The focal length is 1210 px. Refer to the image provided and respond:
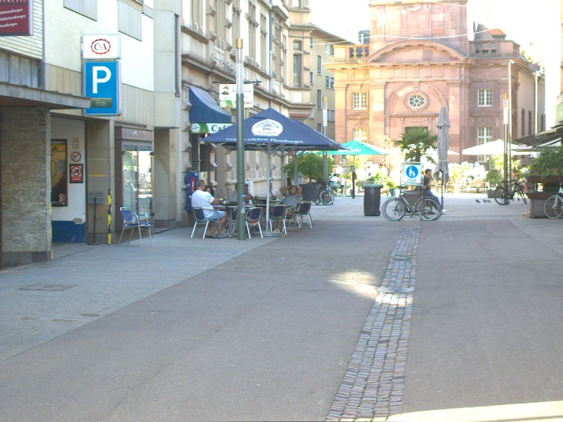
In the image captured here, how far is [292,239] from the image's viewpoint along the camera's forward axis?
2764cm

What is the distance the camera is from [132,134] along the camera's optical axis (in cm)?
2512

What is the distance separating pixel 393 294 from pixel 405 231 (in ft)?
49.9

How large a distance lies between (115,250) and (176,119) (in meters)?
6.45

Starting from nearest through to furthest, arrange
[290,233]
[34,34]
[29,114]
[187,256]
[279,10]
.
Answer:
[34,34] → [29,114] → [187,256] → [290,233] → [279,10]

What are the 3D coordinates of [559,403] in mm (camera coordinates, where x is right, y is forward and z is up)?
(1911, 8280, -1315)

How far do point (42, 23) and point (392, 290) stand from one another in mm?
6147

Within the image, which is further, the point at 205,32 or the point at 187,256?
the point at 205,32

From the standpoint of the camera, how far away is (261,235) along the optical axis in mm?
28702

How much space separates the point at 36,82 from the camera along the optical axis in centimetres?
1951

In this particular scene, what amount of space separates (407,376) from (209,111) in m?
23.8

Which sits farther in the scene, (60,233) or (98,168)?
(98,168)

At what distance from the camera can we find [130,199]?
25175 millimetres

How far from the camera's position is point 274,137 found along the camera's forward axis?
27.7 metres

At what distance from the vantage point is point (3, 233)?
1999 cm

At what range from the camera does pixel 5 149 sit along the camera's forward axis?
19886 millimetres

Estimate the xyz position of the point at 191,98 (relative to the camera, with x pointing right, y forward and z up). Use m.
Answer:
(-2.24, 29.97, 2.77)

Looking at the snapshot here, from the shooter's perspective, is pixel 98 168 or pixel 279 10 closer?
pixel 98 168

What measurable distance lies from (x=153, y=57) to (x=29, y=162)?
26.8ft

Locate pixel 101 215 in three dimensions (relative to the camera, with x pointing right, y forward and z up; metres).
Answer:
(-3.70, 24.81, -0.10)

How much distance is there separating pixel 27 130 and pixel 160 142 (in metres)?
7.93

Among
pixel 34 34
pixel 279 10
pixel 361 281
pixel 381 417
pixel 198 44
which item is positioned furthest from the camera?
pixel 279 10

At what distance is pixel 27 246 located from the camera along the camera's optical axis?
20092 mm
